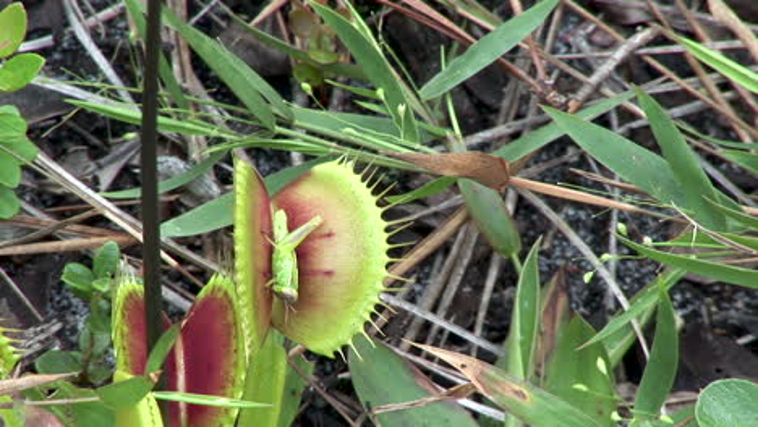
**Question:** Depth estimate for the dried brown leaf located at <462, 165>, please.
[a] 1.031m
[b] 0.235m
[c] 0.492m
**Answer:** [b]

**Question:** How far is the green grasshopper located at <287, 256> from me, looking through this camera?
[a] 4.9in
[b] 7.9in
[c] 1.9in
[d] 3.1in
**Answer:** [b]

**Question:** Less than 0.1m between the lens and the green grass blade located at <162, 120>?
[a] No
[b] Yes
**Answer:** [a]

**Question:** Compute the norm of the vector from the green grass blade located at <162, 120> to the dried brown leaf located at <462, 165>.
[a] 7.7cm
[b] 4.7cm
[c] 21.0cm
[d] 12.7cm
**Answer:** [b]

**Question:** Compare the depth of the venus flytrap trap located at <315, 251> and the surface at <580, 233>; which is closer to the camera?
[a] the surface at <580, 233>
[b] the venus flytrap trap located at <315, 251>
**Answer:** [b]

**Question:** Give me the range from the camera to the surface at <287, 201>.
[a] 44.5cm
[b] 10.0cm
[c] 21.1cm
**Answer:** [c]

